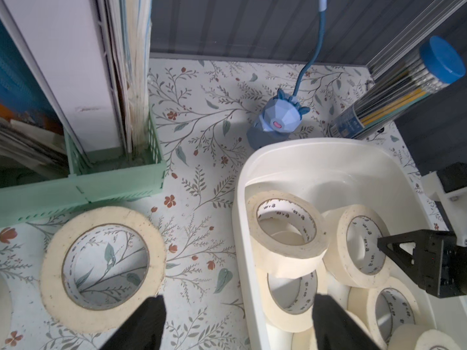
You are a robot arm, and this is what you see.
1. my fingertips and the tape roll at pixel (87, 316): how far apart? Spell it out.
one hundred ninety-seven millimetres
